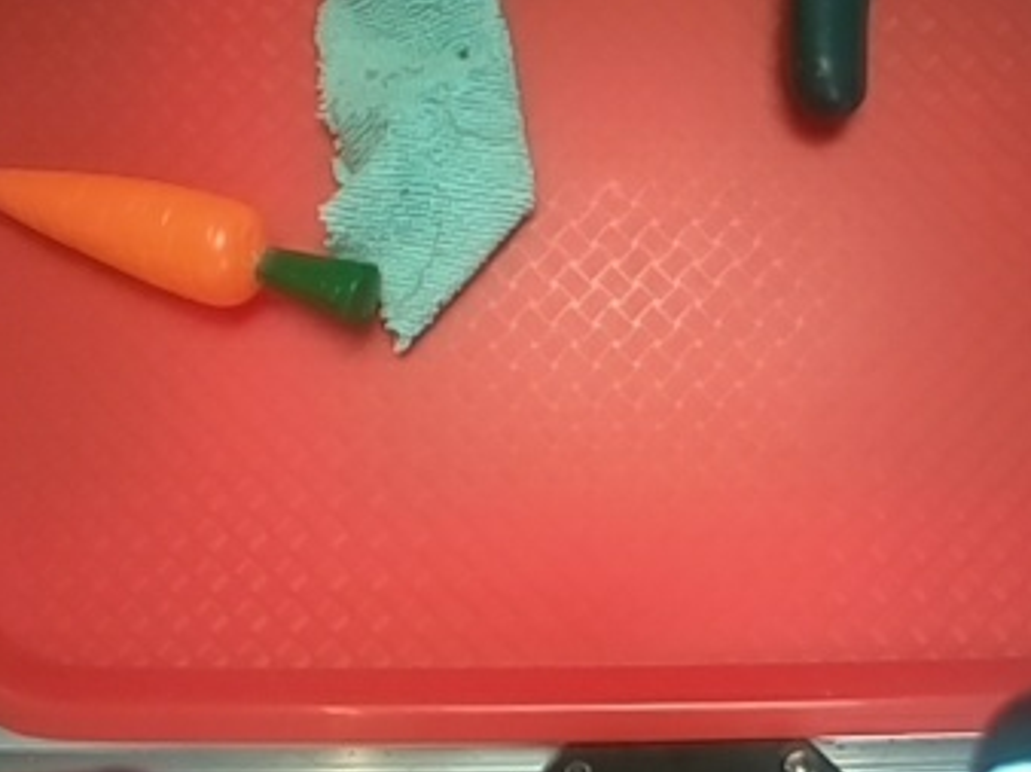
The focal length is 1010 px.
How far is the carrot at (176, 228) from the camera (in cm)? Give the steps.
Real size ≈ 2.7 cm
Edge pixels: (162, 289), (186, 191)
Size in the image = √((186 − 162)² + (289 − 191)²) = 101 px
Depth = focal length × real size ÷ size in the image = 1010 × 2.7 ÷ 101 = 27.0 cm
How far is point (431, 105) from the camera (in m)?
0.265
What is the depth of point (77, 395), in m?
0.284
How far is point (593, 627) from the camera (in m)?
0.283
